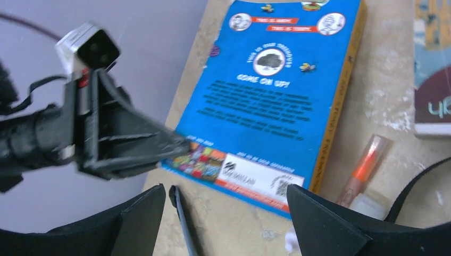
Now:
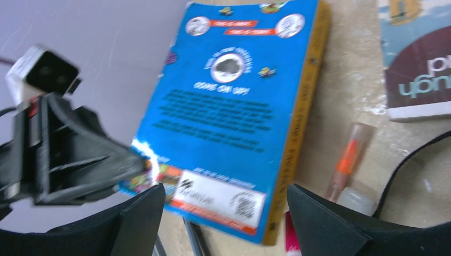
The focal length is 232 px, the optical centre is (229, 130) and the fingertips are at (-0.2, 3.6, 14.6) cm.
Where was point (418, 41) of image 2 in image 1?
[448, 67]
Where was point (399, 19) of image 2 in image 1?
[433, 45]
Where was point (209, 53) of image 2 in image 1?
[251, 48]
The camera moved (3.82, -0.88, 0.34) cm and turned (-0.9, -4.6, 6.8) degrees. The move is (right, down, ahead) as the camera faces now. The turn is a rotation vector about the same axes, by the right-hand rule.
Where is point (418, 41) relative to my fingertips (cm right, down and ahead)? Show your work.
In image 1: (448, 67)
Lens distortion: small
Corrected for the turn = (448, 67) rotated by (0.9, 4.6, -6.8) degrees = (477, 29)
Disparity in x = 477 - 418 = 59 px
Pixels from centre = 477 - 229 = 248 px
Depth = (focal length · move right - pixels from centre · move ahead) / disparity = (232 · 3.82 - 248 · 0.34) / 59 = (886.24 - 84.32) / 59 = 801.92 / 59 = 13.6 cm
Right of the camera ≈ 11.3 cm
Down from the camera ≈ -5.3 cm
Offset = (right, down, depth) - fingertips = (11.3, -5.3, 13.6) - (-0.2, 3.6, 14.6) = (11.5, -8.9, -1.0) cm
Between the fingers? no
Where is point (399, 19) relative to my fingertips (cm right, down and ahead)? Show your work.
In image 1: (433, 45)
Lens distortion: small
Corrected for the turn = (433, 45) rotated by (0.9, 4.6, -6.8) degrees = (457, 7)
Disparity in x = 457 - 399 = 58 px
Pixels from centre = 457 - 229 = 228 px
Depth = (focal length · move right - pixels from centre · move ahead) / disparity = (232 · 3.82 - 228 · 0.34) / 58 = (886.24 - 77.52) / 58 = 808.72 / 58 = 13.9 cm
Right of the camera ≈ 10.4 cm
Down from the camera ≈ -6.8 cm
Offset = (right, down, depth) - fingertips = (10.4, -6.8, 13.9) - (-0.2, 3.6, 14.6) = (10.6, -10.4, -0.7) cm
Between the fingers? no
